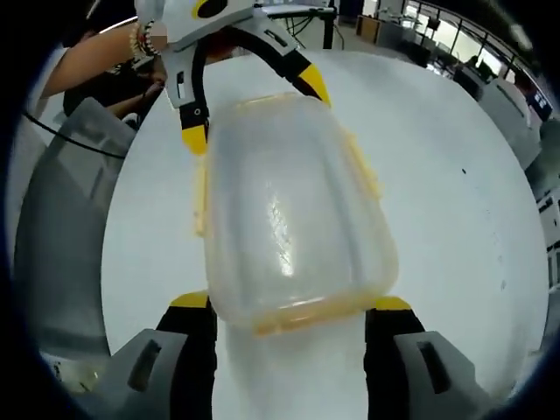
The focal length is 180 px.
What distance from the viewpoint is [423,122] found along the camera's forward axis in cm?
24.3

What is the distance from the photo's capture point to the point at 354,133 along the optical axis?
0.22 metres

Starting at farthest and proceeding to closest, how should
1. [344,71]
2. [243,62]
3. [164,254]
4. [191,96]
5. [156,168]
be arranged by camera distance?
1. [243,62]
2. [344,71]
3. [156,168]
4. [164,254]
5. [191,96]

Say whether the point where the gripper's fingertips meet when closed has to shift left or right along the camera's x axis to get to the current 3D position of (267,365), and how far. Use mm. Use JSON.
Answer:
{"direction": "left", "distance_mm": 29}

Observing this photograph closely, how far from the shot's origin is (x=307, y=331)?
0.447 feet

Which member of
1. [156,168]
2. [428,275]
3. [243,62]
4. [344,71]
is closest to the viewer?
[428,275]

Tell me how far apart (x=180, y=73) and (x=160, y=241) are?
174 mm

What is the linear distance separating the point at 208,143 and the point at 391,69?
1.806ft

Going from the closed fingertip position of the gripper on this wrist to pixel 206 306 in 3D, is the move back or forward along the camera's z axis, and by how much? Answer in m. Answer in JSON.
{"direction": "back", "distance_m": 0.043}

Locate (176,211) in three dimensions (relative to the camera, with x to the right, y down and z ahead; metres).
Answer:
(-0.128, -0.002, 0.188)

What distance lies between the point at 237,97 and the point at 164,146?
15.1cm

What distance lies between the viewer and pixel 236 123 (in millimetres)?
147

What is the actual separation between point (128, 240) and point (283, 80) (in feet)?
1.23

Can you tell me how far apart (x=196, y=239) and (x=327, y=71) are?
408 mm

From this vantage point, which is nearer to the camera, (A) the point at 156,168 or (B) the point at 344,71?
(A) the point at 156,168

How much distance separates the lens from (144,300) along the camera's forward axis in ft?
0.48

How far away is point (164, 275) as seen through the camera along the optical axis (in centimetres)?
15.8

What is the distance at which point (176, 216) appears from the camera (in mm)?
185

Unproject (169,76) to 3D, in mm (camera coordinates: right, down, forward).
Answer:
(-99, -115, 100)

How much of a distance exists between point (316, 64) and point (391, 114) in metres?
0.23

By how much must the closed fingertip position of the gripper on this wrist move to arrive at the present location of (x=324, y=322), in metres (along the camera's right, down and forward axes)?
(0.021, 0.039, 0.011)

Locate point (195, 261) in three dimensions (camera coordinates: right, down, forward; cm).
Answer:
(-9.1, 4.8, 16.5)

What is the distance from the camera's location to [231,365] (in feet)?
0.40

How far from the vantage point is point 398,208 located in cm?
17.8

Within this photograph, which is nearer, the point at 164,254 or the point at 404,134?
the point at 164,254

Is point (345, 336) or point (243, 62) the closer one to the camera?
point (345, 336)

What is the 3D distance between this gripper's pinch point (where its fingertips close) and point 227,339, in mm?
89
